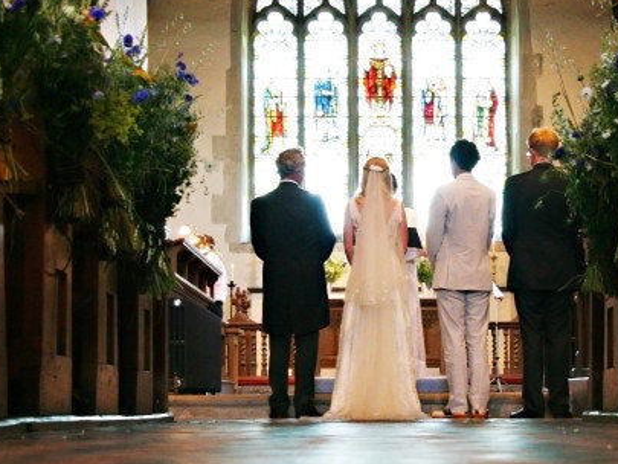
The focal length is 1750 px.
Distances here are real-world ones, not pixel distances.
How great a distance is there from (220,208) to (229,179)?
0.34 meters

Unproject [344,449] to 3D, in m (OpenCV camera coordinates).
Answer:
(0.07, 0.44, 3.52)

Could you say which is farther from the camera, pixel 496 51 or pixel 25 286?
pixel 496 51

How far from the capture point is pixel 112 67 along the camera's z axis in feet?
22.1

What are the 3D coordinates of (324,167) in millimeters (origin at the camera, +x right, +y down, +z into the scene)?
(171, -728, 19612)

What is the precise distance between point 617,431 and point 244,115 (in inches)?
591

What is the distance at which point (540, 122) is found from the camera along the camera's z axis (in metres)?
19.1

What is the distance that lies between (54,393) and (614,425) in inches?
77.0

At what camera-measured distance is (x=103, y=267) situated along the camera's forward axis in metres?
7.27

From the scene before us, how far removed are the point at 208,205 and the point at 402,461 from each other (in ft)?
53.4

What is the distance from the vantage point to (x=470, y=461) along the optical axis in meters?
2.90

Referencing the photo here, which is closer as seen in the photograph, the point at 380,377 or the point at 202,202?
the point at 380,377

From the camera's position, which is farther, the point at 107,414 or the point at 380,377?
the point at 380,377

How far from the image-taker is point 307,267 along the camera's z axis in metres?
8.66

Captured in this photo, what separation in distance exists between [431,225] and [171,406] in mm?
2912

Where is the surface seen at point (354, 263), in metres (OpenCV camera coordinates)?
(0.24, 0.16, 8.98)

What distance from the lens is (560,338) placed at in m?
8.20

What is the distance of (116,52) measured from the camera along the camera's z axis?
22.5ft

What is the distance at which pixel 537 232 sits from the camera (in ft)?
27.2

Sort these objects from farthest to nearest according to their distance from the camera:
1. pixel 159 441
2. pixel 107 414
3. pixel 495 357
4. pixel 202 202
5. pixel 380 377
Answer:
pixel 202 202 > pixel 495 357 > pixel 380 377 > pixel 107 414 > pixel 159 441

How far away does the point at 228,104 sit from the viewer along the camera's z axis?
19282 mm

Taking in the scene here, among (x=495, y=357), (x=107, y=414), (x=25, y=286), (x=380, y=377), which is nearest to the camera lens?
(x=25, y=286)

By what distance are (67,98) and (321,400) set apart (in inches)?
212
